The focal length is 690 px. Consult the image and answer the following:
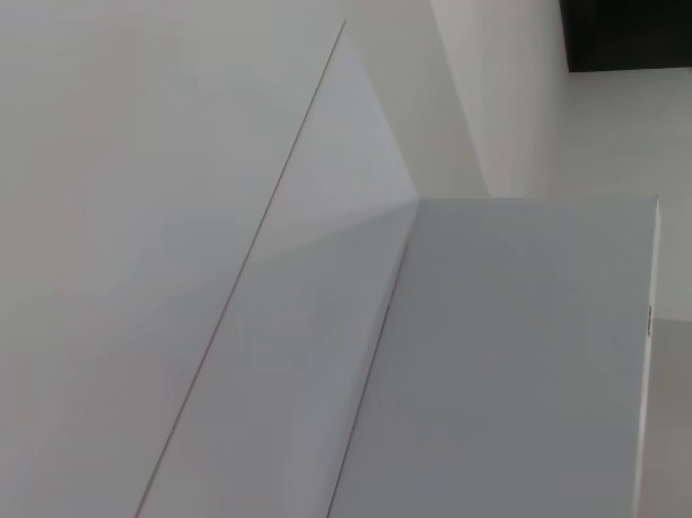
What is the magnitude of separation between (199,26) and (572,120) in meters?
2.18

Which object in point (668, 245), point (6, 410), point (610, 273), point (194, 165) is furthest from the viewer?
point (668, 245)

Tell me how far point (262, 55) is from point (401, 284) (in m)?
0.46

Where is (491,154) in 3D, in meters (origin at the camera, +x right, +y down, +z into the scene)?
(0.360, -0.260, 1.715)

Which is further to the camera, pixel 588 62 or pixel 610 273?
pixel 588 62

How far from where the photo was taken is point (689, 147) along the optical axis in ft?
7.83

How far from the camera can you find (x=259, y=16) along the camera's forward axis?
29.55 inches

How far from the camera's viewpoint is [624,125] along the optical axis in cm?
250.9

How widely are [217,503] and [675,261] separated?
6.158 feet

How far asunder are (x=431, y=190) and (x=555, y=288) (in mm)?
370

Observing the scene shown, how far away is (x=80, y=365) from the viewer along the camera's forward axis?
1.759ft

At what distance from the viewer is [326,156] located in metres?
0.90

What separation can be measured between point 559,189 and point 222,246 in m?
1.96

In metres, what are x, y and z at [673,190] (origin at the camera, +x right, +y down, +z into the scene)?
(1.080, -0.227, 2.312)

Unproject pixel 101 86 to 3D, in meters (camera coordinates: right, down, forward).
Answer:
(-0.195, -0.138, 0.550)

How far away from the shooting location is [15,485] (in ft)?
1.60

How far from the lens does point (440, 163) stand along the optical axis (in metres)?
1.37

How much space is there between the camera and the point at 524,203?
1.12m

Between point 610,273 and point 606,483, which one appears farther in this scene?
point 610,273

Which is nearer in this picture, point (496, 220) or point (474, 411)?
point (474, 411)

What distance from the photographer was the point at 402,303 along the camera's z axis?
107.2 cm

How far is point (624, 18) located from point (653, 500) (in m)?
1.67

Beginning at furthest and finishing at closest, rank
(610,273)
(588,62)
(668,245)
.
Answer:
(588,62), (668,245), (610,273)
